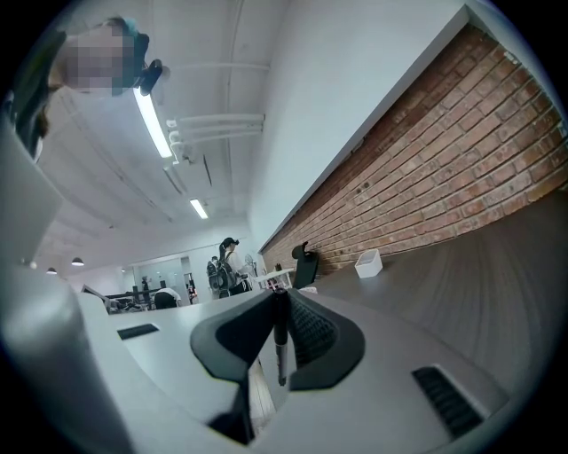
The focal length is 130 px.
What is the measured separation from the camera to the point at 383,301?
290mm

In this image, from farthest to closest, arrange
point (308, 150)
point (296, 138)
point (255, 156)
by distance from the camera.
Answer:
1. point (255, 156)
2. point (296, 138)
3. point (308, 150)

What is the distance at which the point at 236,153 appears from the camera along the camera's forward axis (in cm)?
246.6

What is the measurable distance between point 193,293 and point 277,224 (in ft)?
15.828

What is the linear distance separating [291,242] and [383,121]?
180.9cm

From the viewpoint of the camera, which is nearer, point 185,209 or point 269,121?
point 269,121

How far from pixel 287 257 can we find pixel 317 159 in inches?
71.03

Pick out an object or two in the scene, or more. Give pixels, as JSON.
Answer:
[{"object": "marker", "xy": [280, 341]}]

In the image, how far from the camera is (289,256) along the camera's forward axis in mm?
2268

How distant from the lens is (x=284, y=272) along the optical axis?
6.684 ft

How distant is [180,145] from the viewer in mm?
1587

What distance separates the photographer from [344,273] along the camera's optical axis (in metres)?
0.742

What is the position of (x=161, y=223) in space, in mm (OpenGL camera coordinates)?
(-4891, 67, -4214)

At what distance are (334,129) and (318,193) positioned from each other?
23.85 inches

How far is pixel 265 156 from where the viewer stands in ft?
6.214

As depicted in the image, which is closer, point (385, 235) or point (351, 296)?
point (351, 296)

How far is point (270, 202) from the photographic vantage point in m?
2.165

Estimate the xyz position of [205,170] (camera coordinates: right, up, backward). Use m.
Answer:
(-1.493, 1.029, -2.229)
